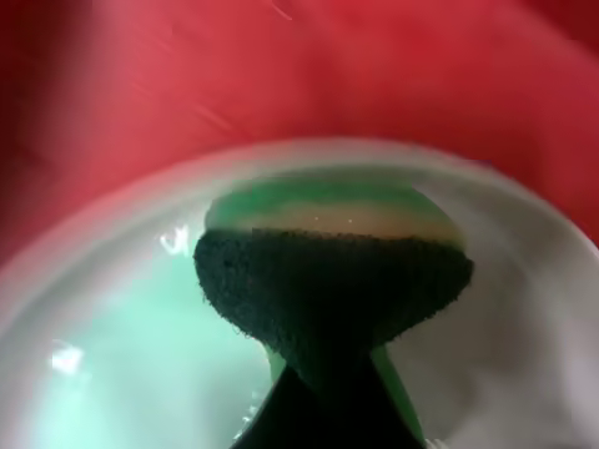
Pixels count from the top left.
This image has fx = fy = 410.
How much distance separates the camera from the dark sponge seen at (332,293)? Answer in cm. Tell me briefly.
7.5cm from the camera.

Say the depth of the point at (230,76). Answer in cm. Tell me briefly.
Around 9.6cm.

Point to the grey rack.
There isn't a grey rack in this view.

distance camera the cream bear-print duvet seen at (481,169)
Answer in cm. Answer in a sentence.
I'd need a view that shows the cream bear-print duvet, and this one doesn't.

